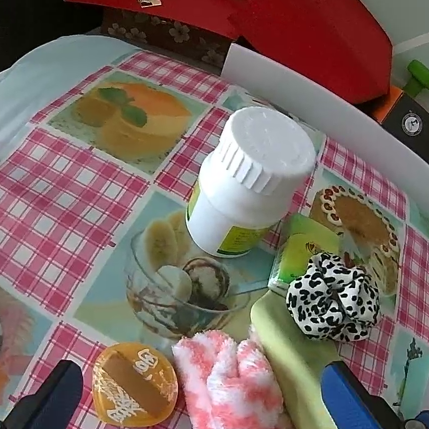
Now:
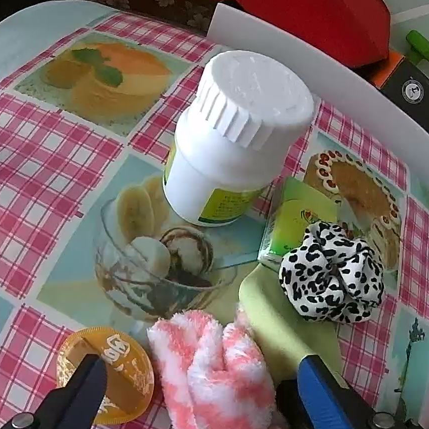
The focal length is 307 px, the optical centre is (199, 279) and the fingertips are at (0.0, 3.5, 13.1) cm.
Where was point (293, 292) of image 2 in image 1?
[298, 314]
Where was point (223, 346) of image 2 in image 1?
[237, 359]
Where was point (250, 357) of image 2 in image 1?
[259, 367]
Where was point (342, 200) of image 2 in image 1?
[344, 232]
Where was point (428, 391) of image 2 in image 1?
[424, 405]
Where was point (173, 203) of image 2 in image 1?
[195, 237]
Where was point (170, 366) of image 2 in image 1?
[192, 378]
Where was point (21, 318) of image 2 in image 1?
[58, 333]
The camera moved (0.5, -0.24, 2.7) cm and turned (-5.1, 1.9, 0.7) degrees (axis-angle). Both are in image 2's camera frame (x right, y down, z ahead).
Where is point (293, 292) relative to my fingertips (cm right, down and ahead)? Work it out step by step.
Match in image 1: (298, 314)
Lens distortion: small
Corrected for the turn = (298, 314) rotated by (5.1, -1.9, -0.7) degrees = (287, 285)
Shift in y = 285 - 292 = -7 px, too small to triangulate
Depth ≈ 16.0 cm
Right of the camera = (x - centre x) * depth / focal length = (293 - 199) * 16.0 / 307 = 4.9 cm
Down from the camera = (y - centre y) * depth / focal length = (292 - 279) * 16.0 / 307 = 0.7 cm
From the fingertips = (right, down, depth) - fingertips = (4.9, 0.7, 16.0) - (0.0, 3.5, 13.1) = (4.9, -2.8, 2.9) cm
Between the fingers? no
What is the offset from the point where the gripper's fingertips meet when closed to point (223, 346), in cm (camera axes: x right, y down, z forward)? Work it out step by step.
Match in image 1: (237, 359)
Lens distortion: small
Corrected for the turn = (237, 359) rotated by (5.1, -1.9, -0.7) degrees = (227, 330)
Shift in y = 330 - 346 = -16 px
Pixels from centre = 330 - 279 = 51 px
Depth = (focal length * move down - pixels from centre * move ahead) / shift = (307 * (-0.24) - 51 * 2.7) / (-16) = (-73.68 - 137.7) / (-16) = -211.38 / (-16) = 13.2 cm
Right of the camera = (x - centre x) * depth / focal length = (223 - 199) * 13.2 / 307 = 1.0 cm
Down from the camera = (y - centre y) * depth / focal length = (346 - 279) * 13.2 / 307 = 2.9 cm
From the fingertips = (right, down, depth) - fingertips = (1.0, 2.9, 13.2) - (0.0, 3.5, 13.1) = (1.0, -0.6, 0.1) cm
Between the fingers? yes
